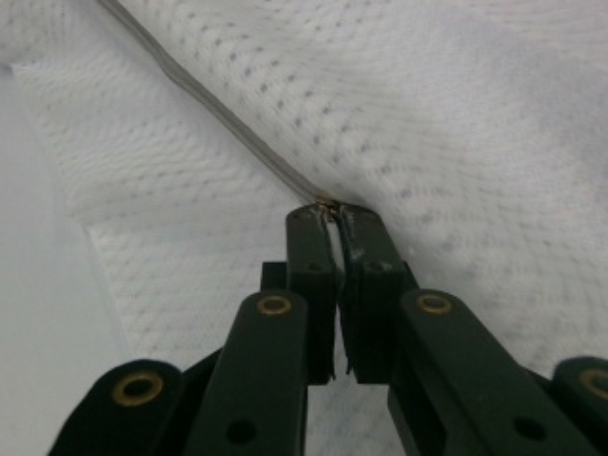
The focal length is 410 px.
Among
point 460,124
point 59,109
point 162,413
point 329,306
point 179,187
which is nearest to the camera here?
point 162,413

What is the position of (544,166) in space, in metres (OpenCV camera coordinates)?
(0.067, -0.017, 0.114)

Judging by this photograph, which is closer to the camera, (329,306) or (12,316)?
(329,306)

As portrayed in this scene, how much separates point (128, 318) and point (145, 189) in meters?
0.05

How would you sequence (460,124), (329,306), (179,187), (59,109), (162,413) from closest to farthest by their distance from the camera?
(162,413)
(329,306)
(460,124)
(179,187)
(59,109)

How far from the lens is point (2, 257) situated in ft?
0.57

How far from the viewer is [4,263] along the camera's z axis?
0.17 metres

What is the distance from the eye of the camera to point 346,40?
14.9 cm

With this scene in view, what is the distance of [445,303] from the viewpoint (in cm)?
7.2

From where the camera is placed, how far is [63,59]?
7.57 inches

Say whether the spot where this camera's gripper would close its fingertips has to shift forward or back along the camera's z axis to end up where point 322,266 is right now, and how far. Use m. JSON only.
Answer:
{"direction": "back", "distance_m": 0.034}

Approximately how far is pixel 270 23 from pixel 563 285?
127 millimetres

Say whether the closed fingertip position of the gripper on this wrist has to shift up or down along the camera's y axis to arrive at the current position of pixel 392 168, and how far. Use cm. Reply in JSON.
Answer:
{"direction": "up", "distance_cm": 2.0}

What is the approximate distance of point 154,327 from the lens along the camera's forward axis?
0.13 metres

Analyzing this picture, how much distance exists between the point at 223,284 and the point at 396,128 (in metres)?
0.07

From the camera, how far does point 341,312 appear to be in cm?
8.7

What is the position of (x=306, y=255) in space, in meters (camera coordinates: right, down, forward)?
(0.001, 0.005, 0.081)

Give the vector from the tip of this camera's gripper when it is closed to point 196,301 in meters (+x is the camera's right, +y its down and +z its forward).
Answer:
(-0.042, 0.016, 0.013)

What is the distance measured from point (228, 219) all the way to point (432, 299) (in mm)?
78

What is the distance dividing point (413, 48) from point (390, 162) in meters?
0.07

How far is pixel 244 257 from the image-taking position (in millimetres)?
126

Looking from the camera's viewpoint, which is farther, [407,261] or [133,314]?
[133,314]

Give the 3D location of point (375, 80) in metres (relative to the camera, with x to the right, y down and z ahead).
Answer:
(0.023, -0.048, 0.134)

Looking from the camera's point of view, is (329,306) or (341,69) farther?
(341,69)

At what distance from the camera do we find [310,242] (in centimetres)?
8.6

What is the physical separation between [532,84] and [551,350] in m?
0.08

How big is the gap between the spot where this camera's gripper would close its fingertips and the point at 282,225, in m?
0.02
